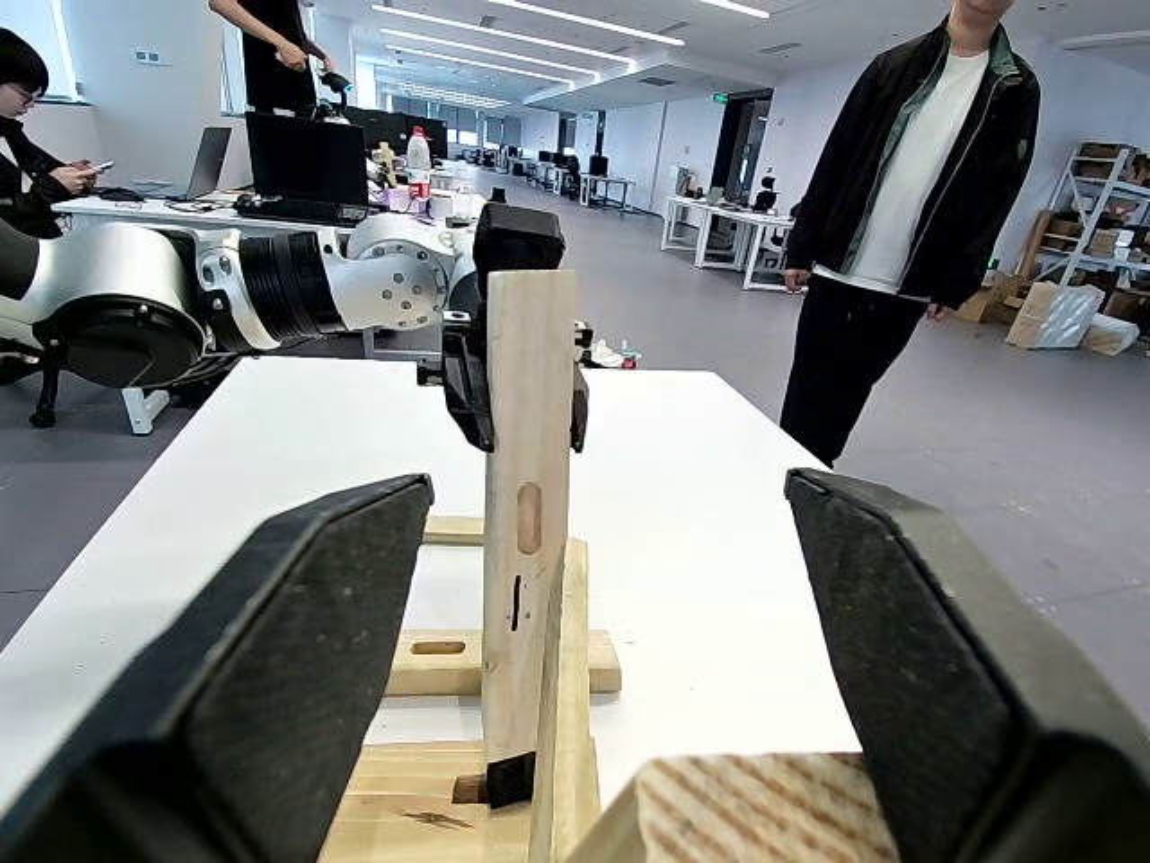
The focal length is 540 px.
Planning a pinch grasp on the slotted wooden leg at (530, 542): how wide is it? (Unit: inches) 1.4 inches
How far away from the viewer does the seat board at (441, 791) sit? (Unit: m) 0.253 meters
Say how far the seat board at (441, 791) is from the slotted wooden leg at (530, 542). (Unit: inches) 4.9 inches
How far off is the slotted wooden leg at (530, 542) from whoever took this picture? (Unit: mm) 245 millimeters
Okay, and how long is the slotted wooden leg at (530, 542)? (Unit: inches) 9.4 inches
